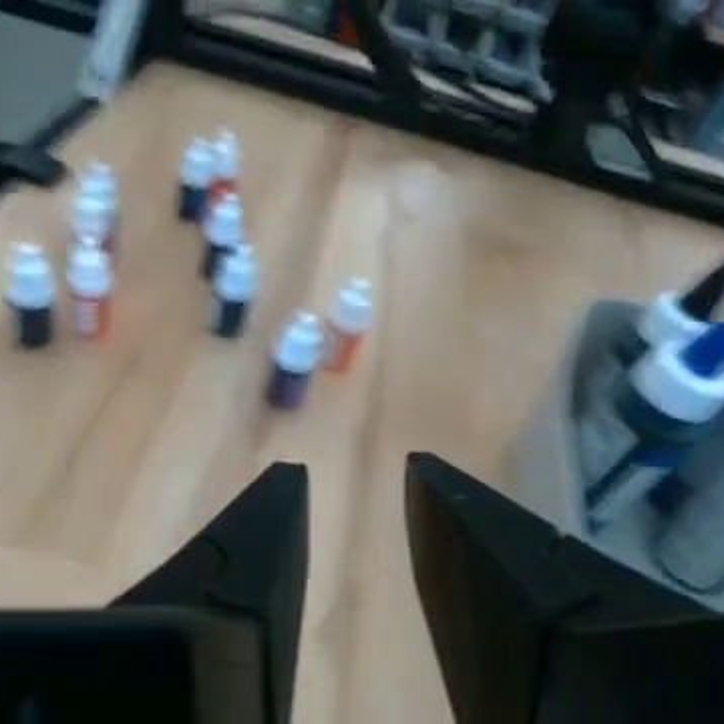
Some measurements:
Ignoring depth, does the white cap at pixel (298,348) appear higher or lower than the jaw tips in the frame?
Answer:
higher
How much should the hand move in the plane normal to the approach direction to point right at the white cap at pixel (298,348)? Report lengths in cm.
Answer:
left 0.9 centimetres, down 3.7 centimetres
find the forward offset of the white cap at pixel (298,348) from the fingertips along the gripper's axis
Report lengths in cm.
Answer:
16.9 centimetres
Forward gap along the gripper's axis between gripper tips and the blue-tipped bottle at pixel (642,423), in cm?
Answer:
10.7 centimetres
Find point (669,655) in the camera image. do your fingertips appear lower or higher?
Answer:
higher
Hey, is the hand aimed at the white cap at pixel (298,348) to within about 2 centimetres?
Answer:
no
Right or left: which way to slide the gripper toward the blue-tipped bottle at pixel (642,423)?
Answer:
right
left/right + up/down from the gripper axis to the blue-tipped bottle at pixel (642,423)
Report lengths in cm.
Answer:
right 11.0 centimetres, down 4.2 centimetres
